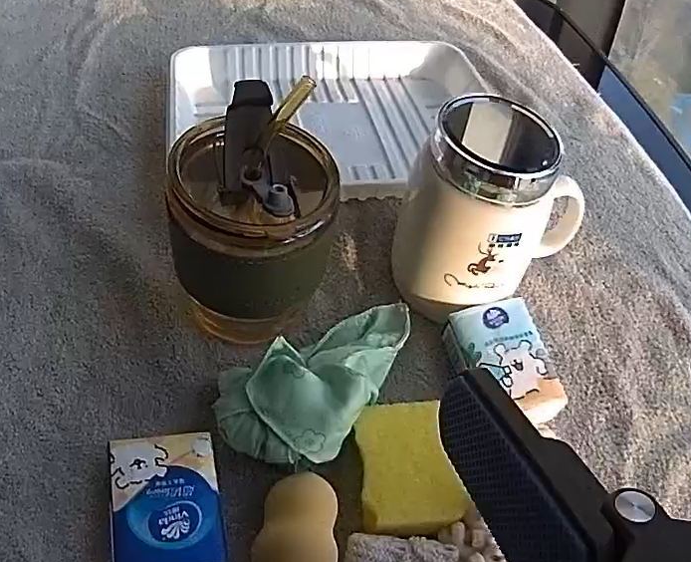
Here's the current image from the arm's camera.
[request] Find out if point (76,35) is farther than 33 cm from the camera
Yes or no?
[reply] Yes.
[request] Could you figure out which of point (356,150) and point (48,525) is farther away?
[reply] Point (356,150).
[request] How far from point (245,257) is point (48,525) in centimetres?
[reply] About 17.0 cm.
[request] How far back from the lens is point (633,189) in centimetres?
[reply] About 50.1 cm.
